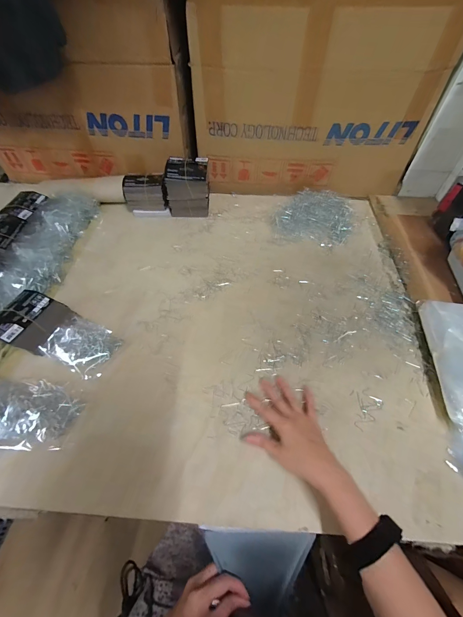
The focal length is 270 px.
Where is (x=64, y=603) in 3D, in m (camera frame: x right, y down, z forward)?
(-0.470, 0.830, 0.773)

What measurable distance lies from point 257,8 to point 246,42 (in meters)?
0.052

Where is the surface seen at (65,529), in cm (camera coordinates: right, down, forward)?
(-54.0, 71.8, 89.3)

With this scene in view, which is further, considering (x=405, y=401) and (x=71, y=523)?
(x=71, y=523)

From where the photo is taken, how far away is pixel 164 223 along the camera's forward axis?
0.732 meters

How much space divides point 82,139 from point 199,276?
1.688 ft

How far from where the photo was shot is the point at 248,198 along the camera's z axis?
81.6 centimetres

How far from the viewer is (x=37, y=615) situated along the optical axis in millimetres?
759

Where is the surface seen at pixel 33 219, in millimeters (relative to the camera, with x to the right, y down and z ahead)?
(-457, -204, 633)

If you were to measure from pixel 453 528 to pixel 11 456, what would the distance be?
0.620m

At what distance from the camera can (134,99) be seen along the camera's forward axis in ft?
2.136

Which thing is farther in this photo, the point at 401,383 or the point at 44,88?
the point at 44,88

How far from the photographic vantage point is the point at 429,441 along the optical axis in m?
0.429

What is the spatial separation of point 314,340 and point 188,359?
0.793 ft

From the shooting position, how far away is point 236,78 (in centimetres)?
60.7

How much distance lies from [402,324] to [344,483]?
1.127 ft

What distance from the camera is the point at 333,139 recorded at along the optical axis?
69.6 centimetres

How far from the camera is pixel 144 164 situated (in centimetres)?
78.5

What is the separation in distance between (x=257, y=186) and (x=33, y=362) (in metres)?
0.704

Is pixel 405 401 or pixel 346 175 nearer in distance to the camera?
pixel 405 401

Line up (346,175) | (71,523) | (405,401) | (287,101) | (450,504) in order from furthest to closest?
(71,523) > (346,175) > (287,101) > (405,401) > (450,504)

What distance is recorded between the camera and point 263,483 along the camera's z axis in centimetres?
39.6

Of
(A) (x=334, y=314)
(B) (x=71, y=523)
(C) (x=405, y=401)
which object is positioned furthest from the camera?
(B) (x=71, y=523)
